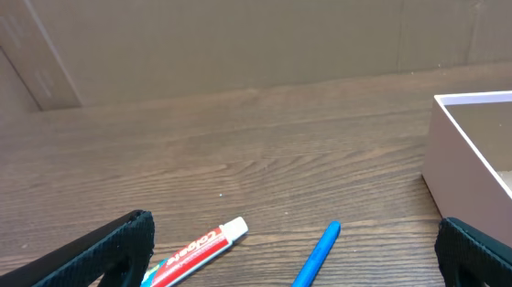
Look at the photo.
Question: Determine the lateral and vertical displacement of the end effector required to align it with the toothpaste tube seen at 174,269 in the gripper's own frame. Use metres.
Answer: left by 0.104 metres, down by 0.156 metres

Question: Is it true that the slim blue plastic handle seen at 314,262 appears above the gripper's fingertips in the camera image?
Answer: no

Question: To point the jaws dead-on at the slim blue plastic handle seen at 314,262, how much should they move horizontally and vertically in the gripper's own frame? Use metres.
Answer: right by 0.018 metres, down by 0.146 metres

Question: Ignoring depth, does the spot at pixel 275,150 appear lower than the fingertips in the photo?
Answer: no

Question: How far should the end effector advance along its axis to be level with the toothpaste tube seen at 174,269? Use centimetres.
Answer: 10.5 centimetres

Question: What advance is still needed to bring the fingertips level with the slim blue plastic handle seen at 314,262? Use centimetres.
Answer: 10.3 centimetres

